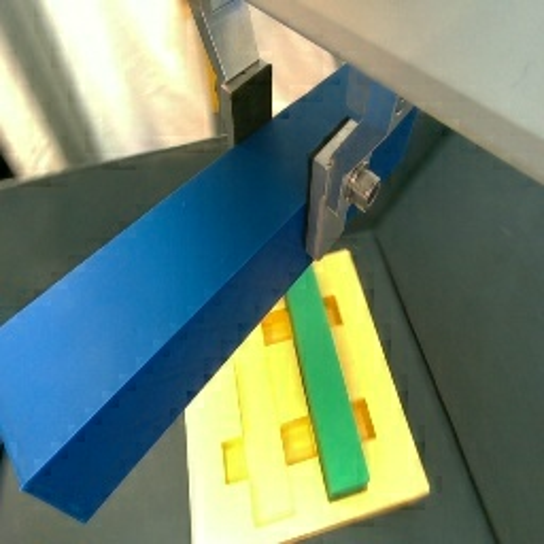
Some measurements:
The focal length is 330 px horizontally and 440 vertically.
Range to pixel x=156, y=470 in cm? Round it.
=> ~38 cm
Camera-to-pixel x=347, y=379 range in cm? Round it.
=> ~37 cm
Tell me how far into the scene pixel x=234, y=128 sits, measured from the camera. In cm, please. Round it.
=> ~15 cm
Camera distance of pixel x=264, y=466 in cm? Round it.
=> ~34 cm
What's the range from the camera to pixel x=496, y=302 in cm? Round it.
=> ~37 cm
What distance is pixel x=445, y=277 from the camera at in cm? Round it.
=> ~42 cm
